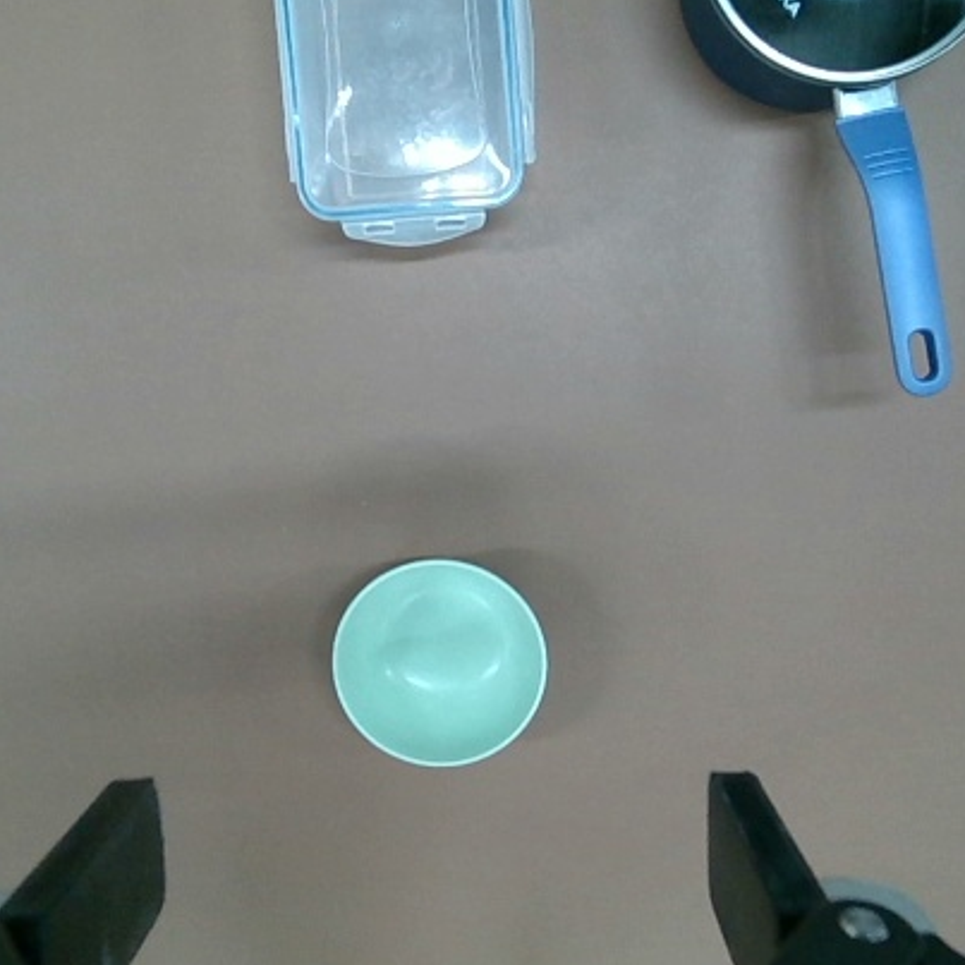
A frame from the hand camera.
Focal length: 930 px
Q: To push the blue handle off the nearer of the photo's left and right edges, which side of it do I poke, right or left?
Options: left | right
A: left
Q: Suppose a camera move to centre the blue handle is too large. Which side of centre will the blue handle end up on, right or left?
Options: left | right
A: left
